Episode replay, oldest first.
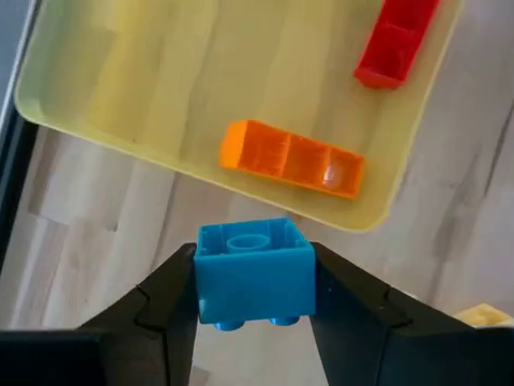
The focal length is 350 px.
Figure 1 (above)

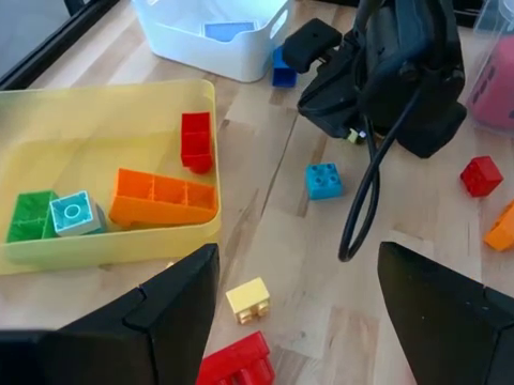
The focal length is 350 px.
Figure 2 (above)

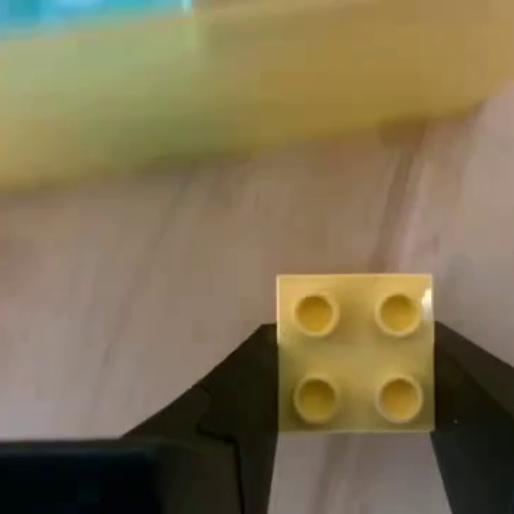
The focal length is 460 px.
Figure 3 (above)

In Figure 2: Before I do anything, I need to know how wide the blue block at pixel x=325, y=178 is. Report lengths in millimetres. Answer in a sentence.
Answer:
To grasp the blue block at pixel x=325, y=178, the gripper must open about 37 mm.
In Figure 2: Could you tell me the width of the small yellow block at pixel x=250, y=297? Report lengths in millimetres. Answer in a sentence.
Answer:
Width-wise, the small yellow block at pixel x=250, y=297 comes in at 33 mm.
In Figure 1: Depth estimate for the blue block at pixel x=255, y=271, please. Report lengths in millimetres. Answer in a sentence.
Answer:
The blue block at pixel x=255, y=271 sits 89 mm from the camera.
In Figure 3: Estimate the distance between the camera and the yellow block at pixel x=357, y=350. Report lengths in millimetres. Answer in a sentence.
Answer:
From the lens, the yellow block at pixel x=357, y=350 is about 91 mm away.
